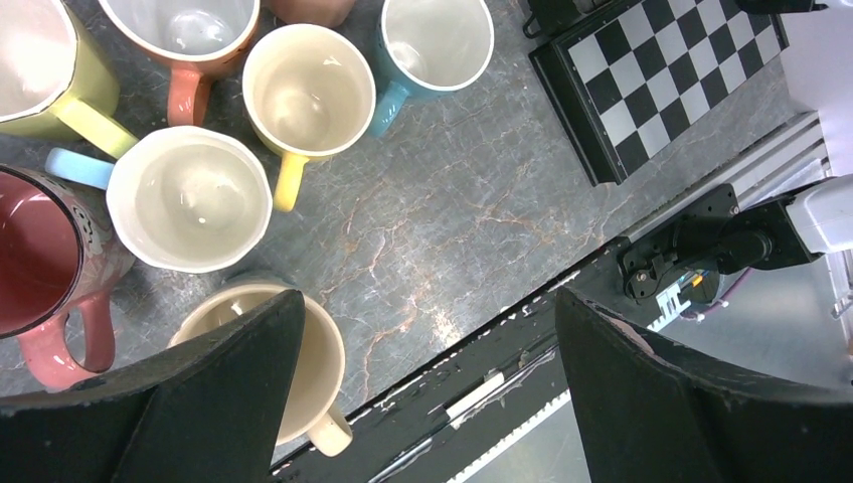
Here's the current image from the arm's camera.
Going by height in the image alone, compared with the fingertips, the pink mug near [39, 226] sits higher.
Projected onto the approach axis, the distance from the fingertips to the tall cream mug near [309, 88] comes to 235 millimeters.
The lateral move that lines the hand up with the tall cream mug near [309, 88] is 95 millimeters to the left.
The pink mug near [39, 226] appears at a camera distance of 300 millimeters.
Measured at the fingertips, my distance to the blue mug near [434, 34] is 274 millimeters.
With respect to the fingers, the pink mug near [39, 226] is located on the left.
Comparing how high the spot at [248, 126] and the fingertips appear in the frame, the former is higher.
